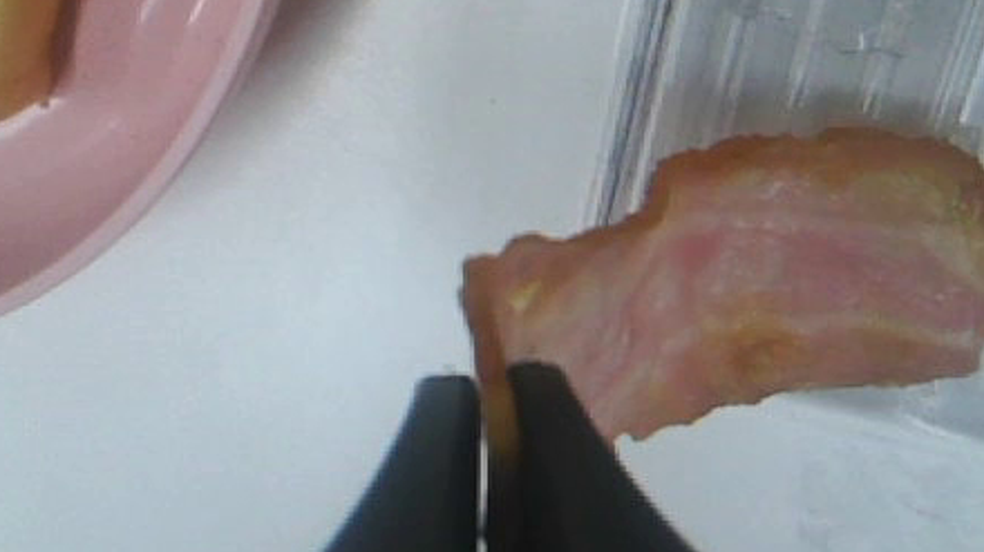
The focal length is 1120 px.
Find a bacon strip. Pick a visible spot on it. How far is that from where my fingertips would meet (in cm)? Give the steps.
Where the fingertips would meet: pixel (472, 452), depth ≈ 12.0 cm
Bacon strip: pixel (779, 264), depth ≈ 15.8 cm
Forward = object depth - fingertip depth = 15.8 - 12.0 = 3.8 cm
Right of the fingertips ≈ 4.3 cm
Down from the fingertips ≈ -1.7 cm
Straight-line distance = √(forward² + right² + down²) = √(3.8² + 4.3² + (-1.7)²) = 6.0 cm
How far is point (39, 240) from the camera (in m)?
0.183
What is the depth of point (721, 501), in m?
0.198
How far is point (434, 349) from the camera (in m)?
0.200
